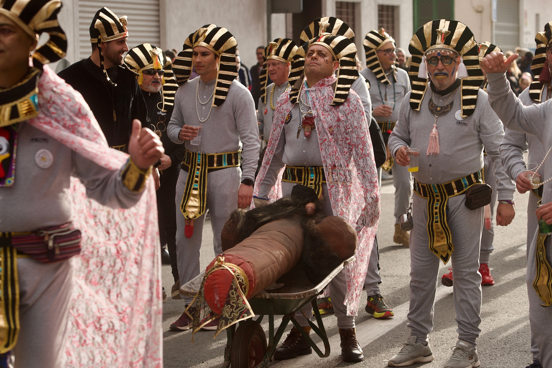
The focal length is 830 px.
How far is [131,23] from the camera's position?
50.2 ft

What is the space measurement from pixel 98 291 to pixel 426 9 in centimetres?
2774

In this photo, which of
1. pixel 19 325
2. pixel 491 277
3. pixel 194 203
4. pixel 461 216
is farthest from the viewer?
pixel 491 277

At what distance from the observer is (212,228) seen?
7036 millimetres

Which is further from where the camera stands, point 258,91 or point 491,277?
point 258,91

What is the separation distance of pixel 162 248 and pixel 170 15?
314 inches

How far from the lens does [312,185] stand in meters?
6.10

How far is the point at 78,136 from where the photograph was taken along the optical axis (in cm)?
350

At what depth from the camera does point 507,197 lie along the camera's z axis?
5515 mm

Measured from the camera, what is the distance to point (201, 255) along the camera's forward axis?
30.4 ft

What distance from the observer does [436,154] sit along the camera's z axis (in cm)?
566

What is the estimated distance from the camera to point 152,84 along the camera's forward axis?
25.1 ft

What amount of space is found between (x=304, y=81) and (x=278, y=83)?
2.26m

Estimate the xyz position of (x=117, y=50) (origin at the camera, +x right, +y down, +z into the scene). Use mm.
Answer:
(-1119, -944, 5833)

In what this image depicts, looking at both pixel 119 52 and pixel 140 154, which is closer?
pixel 140 154

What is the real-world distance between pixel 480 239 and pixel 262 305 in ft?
6.90

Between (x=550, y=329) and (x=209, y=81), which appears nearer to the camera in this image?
(x=550, y=329)

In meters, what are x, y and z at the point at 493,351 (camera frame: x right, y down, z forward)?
(1.54, 1.19, 5.95)

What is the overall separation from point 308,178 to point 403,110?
2.77 feet

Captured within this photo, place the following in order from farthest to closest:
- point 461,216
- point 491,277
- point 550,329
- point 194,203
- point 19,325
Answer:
point 491,277, point 194,203, point 461,216, point 550,329, point 19,325

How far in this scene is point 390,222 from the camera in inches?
442

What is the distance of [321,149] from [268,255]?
4.50 ft

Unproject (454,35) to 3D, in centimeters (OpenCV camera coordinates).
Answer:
(120, -100, 561)
